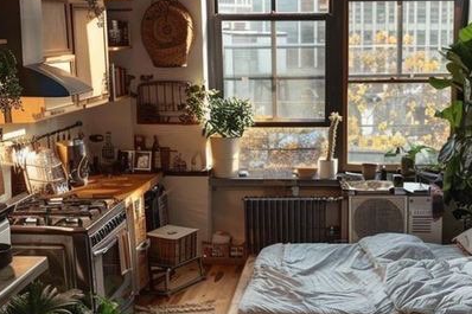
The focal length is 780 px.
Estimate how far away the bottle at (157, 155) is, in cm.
684.0
